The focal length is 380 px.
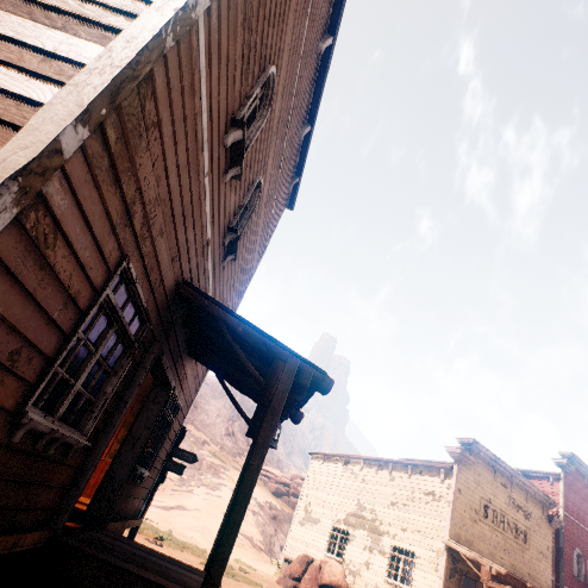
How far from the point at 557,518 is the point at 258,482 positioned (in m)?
32.2

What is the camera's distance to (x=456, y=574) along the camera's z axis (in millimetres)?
15698

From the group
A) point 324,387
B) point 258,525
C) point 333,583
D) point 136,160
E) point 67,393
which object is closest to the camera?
point 136,160

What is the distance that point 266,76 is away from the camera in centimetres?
542

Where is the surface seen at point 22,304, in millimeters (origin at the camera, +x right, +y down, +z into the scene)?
(-1684, 67, 2240)

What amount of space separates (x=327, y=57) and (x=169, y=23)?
7386 millimetres

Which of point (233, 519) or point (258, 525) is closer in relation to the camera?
point (233, 519)

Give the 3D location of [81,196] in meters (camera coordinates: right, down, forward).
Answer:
(-1.40, -0.63, 2.47)

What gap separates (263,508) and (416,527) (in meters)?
22.1

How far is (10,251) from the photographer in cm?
202

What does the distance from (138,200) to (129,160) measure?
411 mm

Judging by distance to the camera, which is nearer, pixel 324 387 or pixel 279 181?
pixel 324 387

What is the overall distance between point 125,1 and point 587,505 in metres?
34.7

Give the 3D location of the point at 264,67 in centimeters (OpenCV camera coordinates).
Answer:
(-42, -302, 539)

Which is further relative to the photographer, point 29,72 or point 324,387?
point 324,387

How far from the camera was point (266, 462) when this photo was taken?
58307 mm

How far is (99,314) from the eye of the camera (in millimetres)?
3327

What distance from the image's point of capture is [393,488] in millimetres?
19159

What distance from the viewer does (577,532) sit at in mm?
23768

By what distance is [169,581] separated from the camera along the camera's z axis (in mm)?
3674

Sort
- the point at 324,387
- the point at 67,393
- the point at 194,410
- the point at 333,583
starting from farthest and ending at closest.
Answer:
the point at 194,410 → the point at 333,583 → the point at 324,387 → the point at 67,393

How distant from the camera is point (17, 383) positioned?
95.8 inches

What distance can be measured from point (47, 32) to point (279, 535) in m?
38.3
